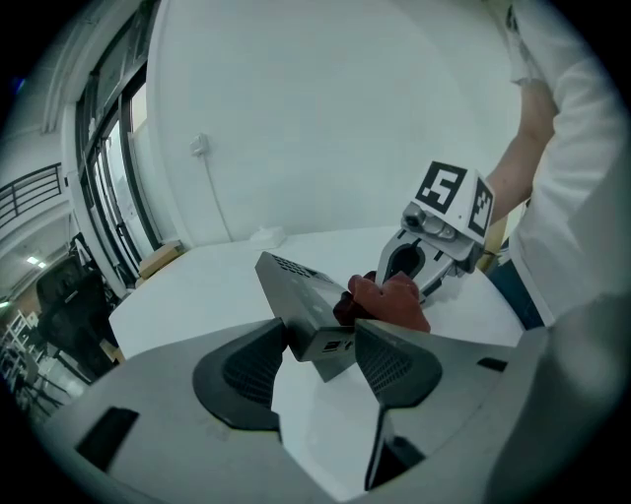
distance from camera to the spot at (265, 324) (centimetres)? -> approx. 7.9 centimetres
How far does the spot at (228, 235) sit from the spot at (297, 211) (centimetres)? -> approx. 40.7 centimetres
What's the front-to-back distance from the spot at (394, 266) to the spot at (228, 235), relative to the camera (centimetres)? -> approx. 51.7 centimetres
